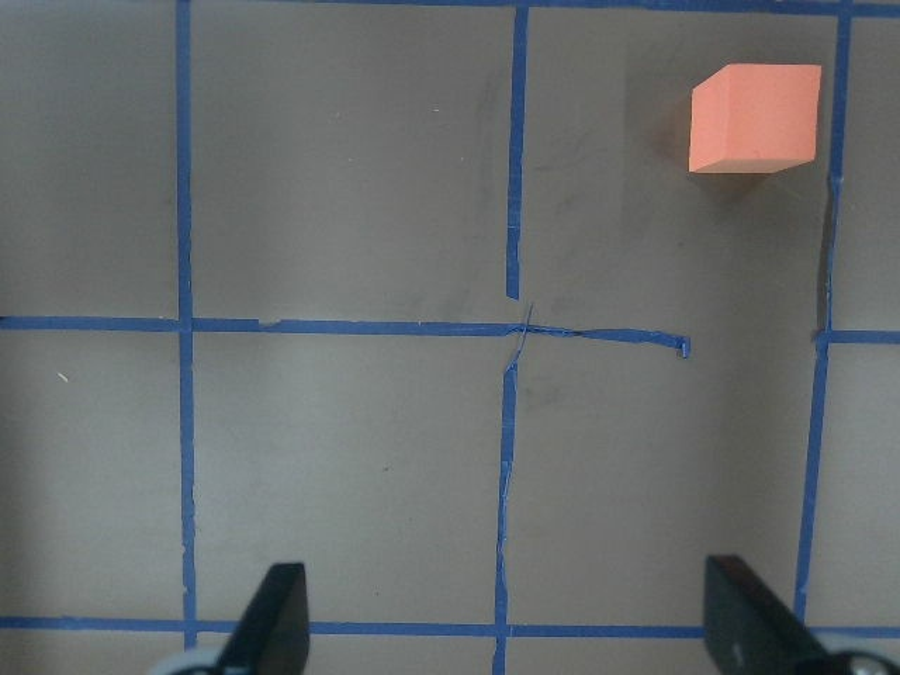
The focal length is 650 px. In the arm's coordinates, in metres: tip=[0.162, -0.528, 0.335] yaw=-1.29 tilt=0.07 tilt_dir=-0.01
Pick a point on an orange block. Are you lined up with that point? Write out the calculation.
Orange block: at (754, 111)
Going straight down, the gripper lands at: (464, 400)
Error right in the image ≈ 0.189 m
Error up in the image ≈ 0.191 m
Image right, in the arm's axes = (cos(yaw), sin(yaw)) = (cos(-1.29), sin(-1.29)) = (0.277, -0.961)
Image up, in the arm's axes = (-sin(yaw), cos(yaw)) = (0.961, 0.277)
Move = error right * image right + error up * image up = 0.189 * (0.277, -0.961) + 0.191 * (0.961, 0.277) = (0.236, -0.129) m
Goal = tip + move = (0.162, -0.528) + (0.236, -0.129) = (0.398, -0.657) m
Distance to move = sqrt(0.236^2 + (-0.129)^2) = 0.269 m
Lined up (within 0.02 m)? 0.269 >= 0.02, so no
